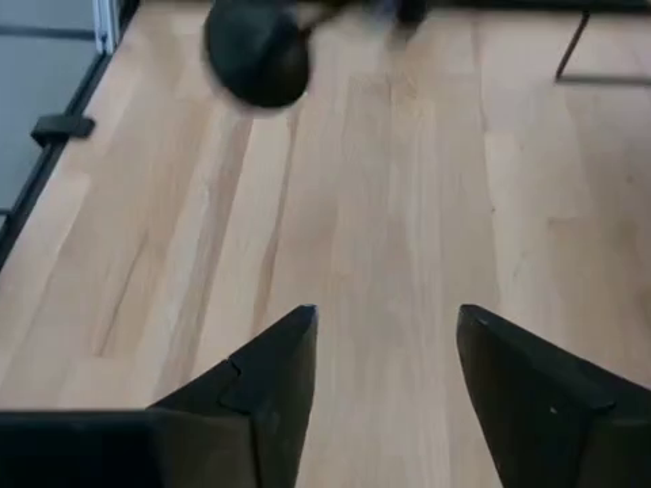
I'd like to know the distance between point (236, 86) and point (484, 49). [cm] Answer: 37.4 cm
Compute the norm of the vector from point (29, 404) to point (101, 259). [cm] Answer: 12.2 cm
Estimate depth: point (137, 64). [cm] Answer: 51.6 cm
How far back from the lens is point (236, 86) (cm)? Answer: 25.1 cm
